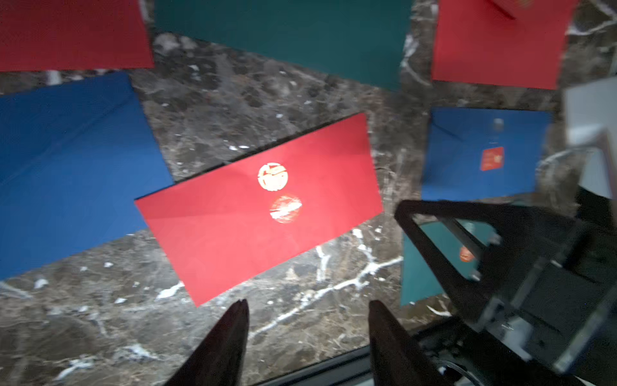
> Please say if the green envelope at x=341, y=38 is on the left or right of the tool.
Right.
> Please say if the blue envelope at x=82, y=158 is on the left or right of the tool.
Left.
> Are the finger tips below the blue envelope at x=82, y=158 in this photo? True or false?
True.
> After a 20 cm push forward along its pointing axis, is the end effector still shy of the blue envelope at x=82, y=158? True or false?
False.
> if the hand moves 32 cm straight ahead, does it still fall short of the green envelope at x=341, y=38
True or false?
False.
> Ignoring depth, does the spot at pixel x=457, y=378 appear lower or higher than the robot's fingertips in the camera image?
Lower.
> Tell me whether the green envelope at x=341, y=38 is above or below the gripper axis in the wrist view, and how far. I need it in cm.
Up: 11.3 cm.
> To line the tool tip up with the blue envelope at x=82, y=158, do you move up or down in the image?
Up.
